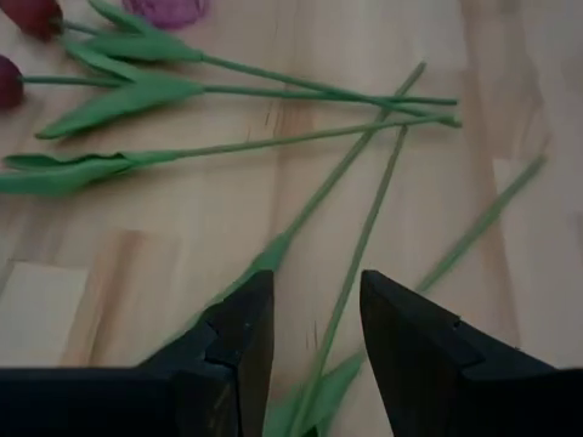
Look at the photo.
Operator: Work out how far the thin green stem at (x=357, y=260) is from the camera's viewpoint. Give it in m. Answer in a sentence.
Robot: In this image, the depth of the thin green stem at (x=357, y=260) is roughly 0.224 meters.
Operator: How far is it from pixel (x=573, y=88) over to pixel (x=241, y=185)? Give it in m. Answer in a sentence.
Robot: The Euclidean distance from pixel (x=573, y=88) to pixel (x=241, y=185) measures 0.258 meters.
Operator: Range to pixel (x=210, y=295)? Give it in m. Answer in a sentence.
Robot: The camera is separated from pixel (x=210, y=295) by 0.210 meters.
